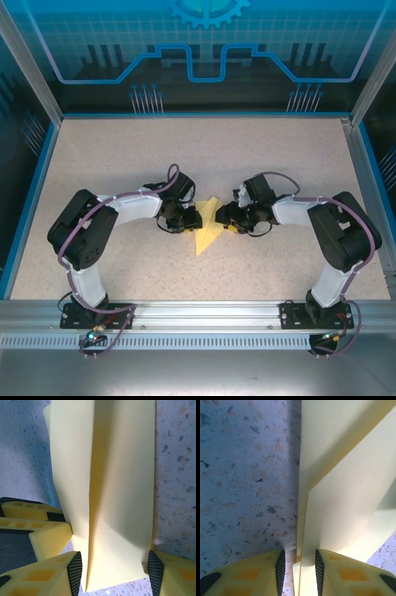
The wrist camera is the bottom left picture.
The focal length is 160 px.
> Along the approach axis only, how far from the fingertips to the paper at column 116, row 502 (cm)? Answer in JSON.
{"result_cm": 2.0}
